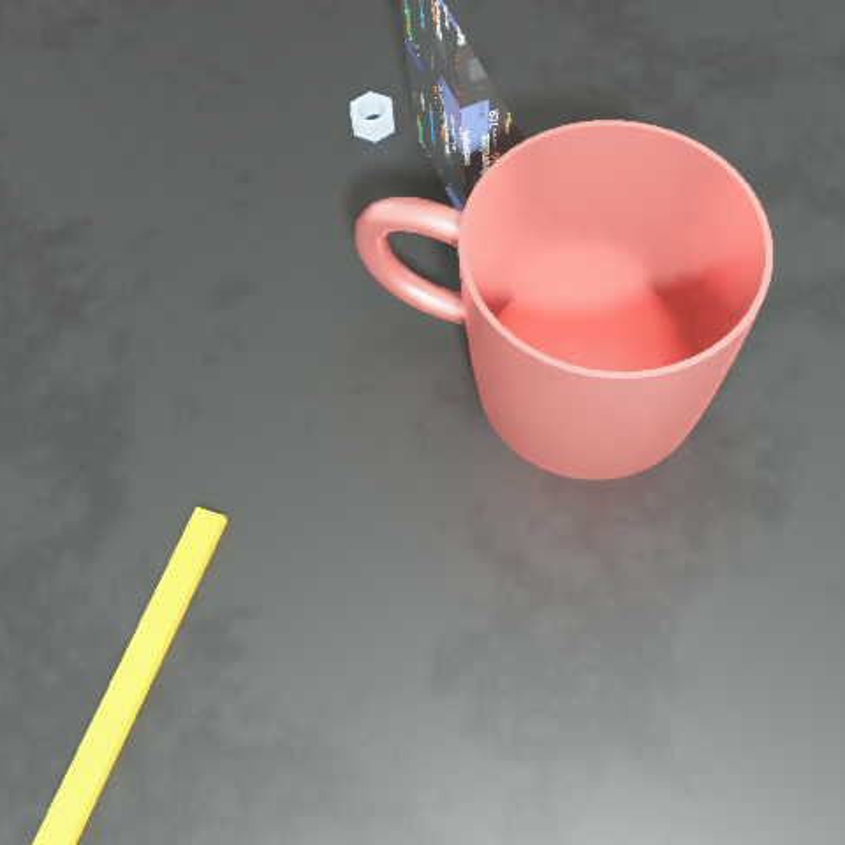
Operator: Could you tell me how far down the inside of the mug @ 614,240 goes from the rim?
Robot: about 2.8 inches
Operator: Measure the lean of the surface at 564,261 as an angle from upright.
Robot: about 5°
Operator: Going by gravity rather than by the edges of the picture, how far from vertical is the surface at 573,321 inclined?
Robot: about 90°
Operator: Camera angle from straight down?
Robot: about 26°
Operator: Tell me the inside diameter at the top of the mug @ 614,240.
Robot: about 3.2 inches
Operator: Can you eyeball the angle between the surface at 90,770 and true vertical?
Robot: about 89°
